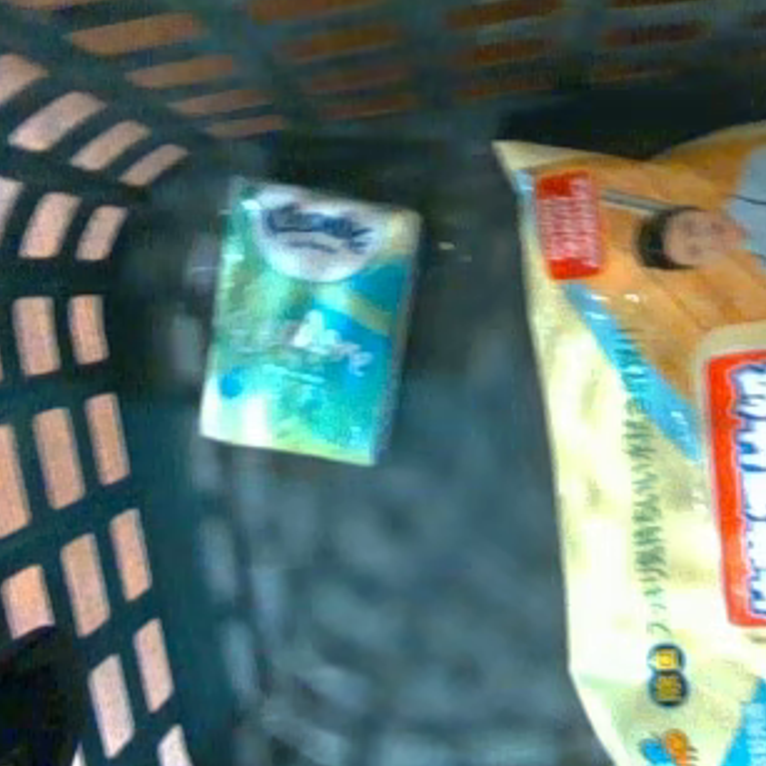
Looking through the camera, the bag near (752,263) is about 21.3 centimeters away.
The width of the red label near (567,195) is 1.6 centimeters.
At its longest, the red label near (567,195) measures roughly 2.8 centimeters.
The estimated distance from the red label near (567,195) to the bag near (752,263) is 5.2 centimeters.
